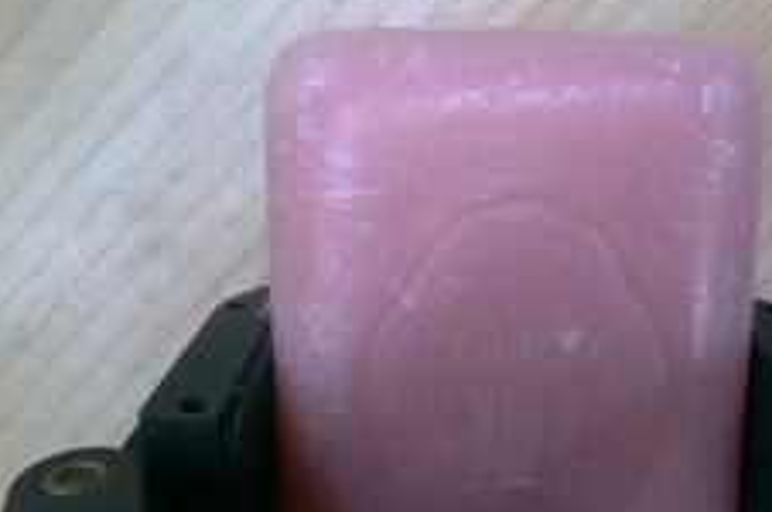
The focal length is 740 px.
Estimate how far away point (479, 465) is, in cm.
7.6
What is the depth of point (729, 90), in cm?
7.1
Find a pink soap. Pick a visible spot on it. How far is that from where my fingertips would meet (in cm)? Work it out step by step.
Where the fingertips would meet: at (486, 344), depth ≈ 11.2 cm
Pink soap: at (514, 168), depth ≈ 7.2 cm
Ahead = object depth - fingertip depth = 7.2 - 11.2 = -4.0 cm
Right of the fingertips ≈ -0.1 cm
Down from the fingertips ≈ -1.8 cm
Distance = √(ahead² + right² + down²) = √((-4.0)² + (-0.1)² + (-1.8)²) = 4.4 cm
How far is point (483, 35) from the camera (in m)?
0.074
